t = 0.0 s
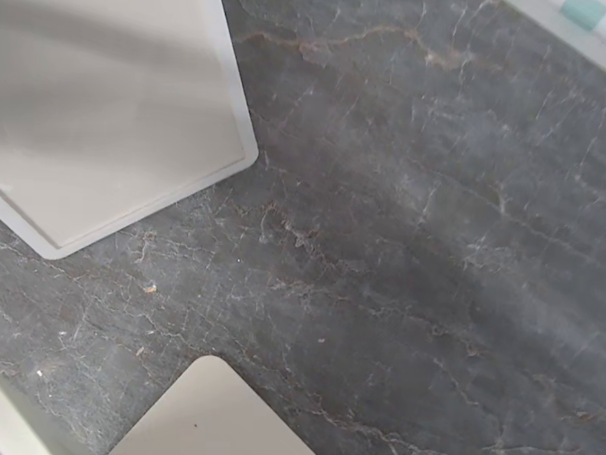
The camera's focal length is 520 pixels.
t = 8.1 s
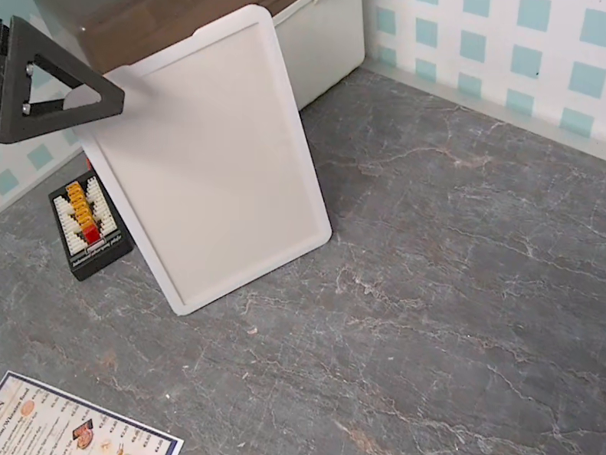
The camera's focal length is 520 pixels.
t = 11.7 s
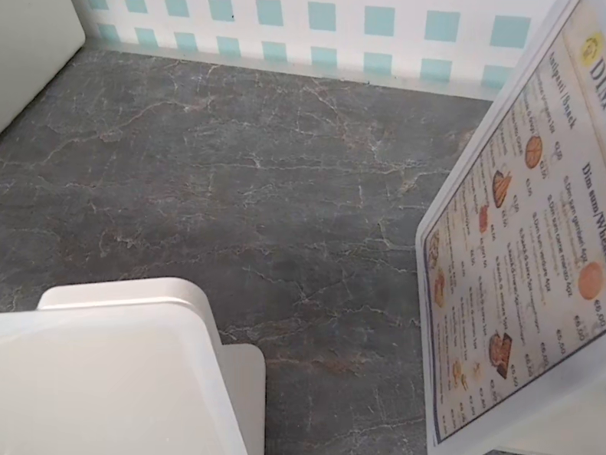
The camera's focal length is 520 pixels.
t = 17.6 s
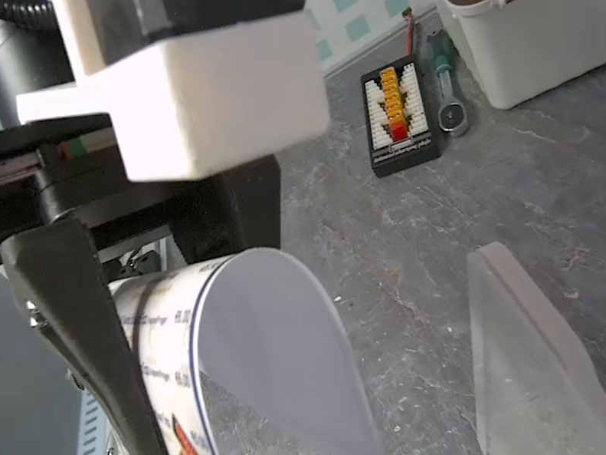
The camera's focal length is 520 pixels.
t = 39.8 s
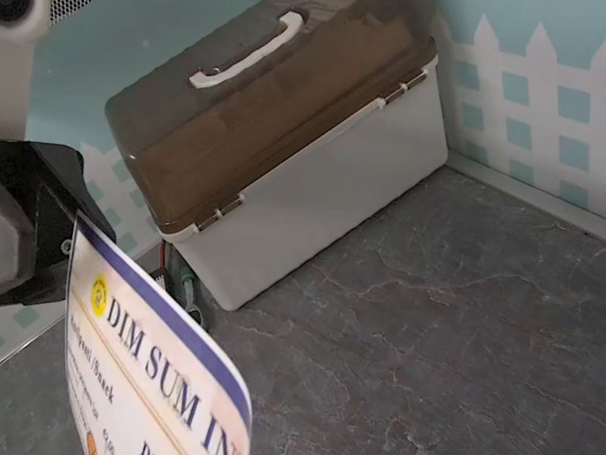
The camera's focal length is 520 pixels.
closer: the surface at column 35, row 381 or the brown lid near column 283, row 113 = the brown lid near column 283, row 113
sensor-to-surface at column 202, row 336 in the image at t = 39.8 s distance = 0.109 m
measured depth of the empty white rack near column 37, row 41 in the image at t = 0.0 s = 0.225 m
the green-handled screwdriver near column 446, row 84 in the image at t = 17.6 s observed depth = 0.570 m
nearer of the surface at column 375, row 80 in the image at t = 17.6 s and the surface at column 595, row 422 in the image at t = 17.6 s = the surface at column 595, row 422 in the image at t = 17.6 s
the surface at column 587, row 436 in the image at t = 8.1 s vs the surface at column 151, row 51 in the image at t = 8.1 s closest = the surface at column 587, row 436 in the image at t = 8.1 s
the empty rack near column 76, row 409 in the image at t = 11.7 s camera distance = 0.196 m
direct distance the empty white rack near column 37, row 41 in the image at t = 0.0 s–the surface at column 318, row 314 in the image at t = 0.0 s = 0.224 m
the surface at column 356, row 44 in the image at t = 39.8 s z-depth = 0.502 m
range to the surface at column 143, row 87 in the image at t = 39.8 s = 0.542 m
